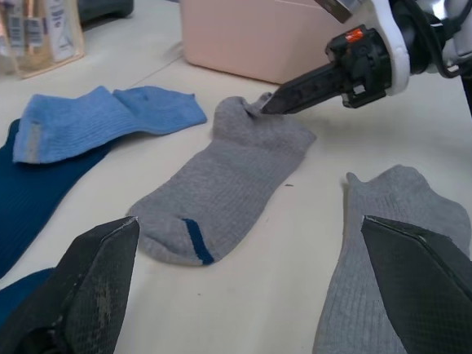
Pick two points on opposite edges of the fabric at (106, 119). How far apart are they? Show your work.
Physical span ≈ 16.5 cm
Opposite edges: (18, 131), (199, 108)
Apparent span = √((199 - 18)² + (131 - 108)²) = 182 px
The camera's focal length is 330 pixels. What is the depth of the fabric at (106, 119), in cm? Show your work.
Depth = focal length × physical span / apparent span = 330 × 16.5 / 182 = 29.9 cm
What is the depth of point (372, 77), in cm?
24.4
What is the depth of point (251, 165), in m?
0.272
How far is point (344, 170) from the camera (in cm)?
27.9
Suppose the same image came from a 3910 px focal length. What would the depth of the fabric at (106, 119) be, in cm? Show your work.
Depth = focal length × physical span / apparent span = 3910 × 16.5 / 182 = 354.5 cm
